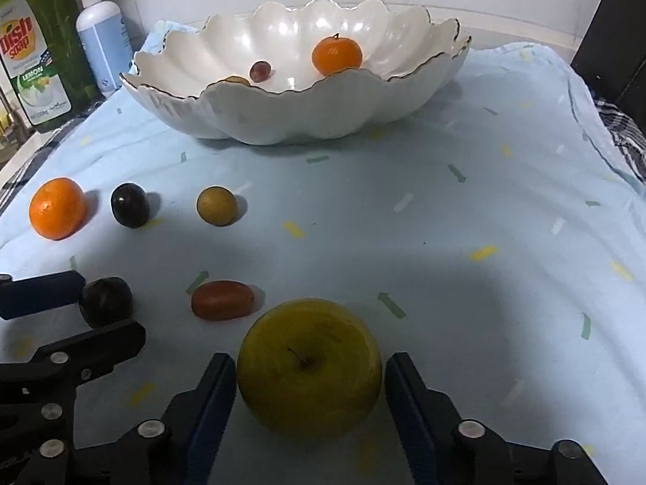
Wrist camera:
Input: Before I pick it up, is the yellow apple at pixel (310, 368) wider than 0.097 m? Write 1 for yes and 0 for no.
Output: 0
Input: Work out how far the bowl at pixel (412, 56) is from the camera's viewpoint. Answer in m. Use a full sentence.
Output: The bowl at pixel (412, 56) sits 0.275 m from the camera.
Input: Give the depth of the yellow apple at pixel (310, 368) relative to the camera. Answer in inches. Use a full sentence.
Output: In this image, the depth of the yellow apple at pixel (310, 368) is roughly 3.9 in.
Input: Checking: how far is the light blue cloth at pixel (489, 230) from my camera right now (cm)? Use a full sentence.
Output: The camera sees the light blue cloth at pixel (489, 230) at a depth of 17.4 cm.
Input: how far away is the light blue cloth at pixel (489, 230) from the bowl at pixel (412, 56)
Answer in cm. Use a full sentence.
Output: A string stretched from the bowl at pixel (412, 56) to the light blue cloth at pixel (489, 230) would measure 19.9 cm.
